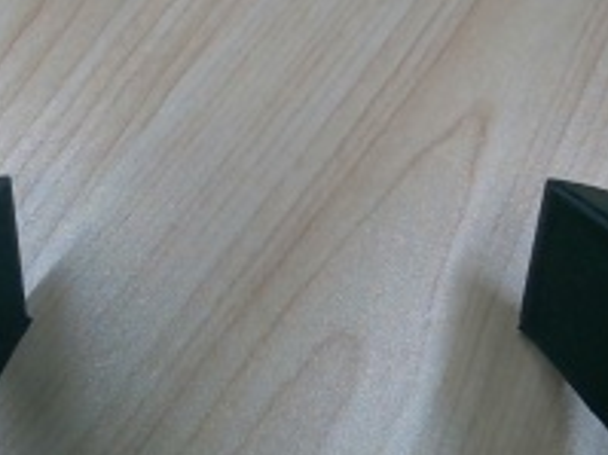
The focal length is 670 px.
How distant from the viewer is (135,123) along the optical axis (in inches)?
4.56

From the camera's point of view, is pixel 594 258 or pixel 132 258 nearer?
pixel 594 258

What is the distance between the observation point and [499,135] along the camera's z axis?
124 millimetres

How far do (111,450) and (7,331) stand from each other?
0.02 m

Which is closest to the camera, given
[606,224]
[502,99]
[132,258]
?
[606,224]

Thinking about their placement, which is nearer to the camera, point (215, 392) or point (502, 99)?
point (215, 392)

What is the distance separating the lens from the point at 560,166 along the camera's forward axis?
122 millimetres

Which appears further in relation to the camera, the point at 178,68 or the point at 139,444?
the point at 178,68

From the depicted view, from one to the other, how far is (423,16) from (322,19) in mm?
20

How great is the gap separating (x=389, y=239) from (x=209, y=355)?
0.04m

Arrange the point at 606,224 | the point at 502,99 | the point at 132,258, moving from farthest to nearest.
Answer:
the point at 502,99, the point at 132,258, the point at 606,224

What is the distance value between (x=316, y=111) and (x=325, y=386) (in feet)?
0.16

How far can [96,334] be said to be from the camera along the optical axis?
10.0cm

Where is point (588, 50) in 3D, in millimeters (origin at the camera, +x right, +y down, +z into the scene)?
(54, -34, 135)

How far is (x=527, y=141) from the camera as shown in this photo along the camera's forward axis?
12.4 centimetres

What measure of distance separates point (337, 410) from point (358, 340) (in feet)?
0.04

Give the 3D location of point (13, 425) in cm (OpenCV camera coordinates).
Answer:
(-4.2, 2.9, 9.3)

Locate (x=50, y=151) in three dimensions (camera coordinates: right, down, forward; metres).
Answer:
(-0.045, -0.013, 0.112)

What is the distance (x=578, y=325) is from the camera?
0.09 m

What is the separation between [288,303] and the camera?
106 millimetres

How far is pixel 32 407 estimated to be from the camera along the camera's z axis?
0.09 meters

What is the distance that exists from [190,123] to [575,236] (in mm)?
65

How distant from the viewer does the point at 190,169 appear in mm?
113
